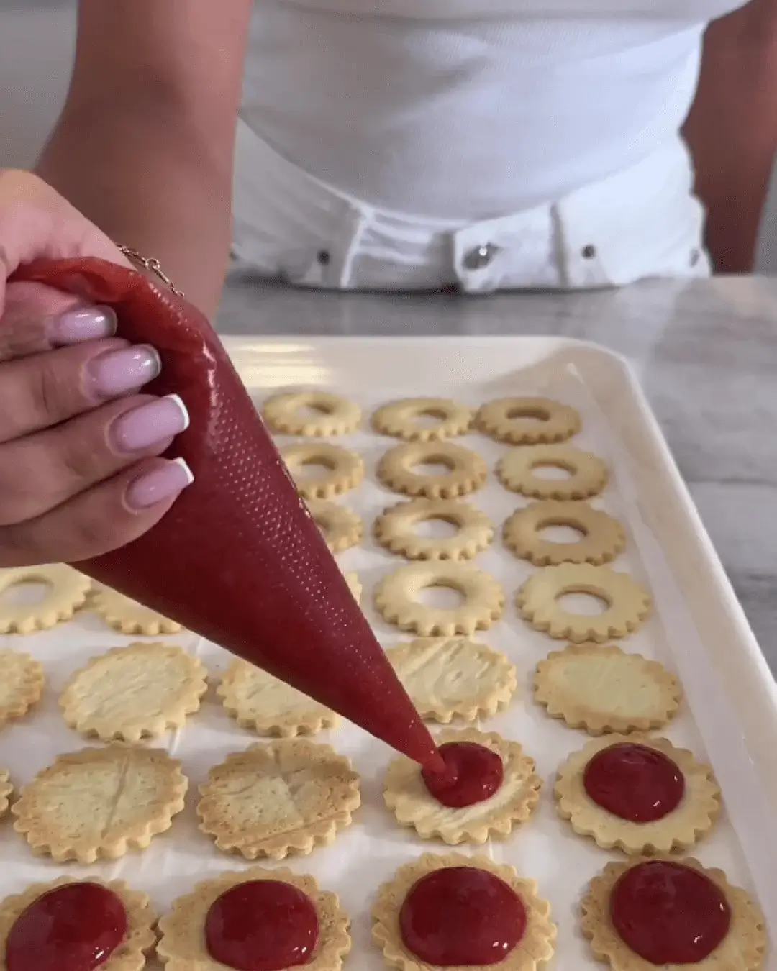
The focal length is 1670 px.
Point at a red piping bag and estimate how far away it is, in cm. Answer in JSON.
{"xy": [238, 527], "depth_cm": 57.7}
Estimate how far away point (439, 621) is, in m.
0.765
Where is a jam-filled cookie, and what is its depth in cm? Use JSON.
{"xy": [637, 793], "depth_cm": 65.8}
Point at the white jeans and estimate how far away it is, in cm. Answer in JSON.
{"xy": [457, 249], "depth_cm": 102.3}
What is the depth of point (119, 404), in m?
0.547
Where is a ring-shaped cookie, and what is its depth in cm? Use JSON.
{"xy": [593, 585], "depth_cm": 78.5}
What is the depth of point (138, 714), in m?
0.708
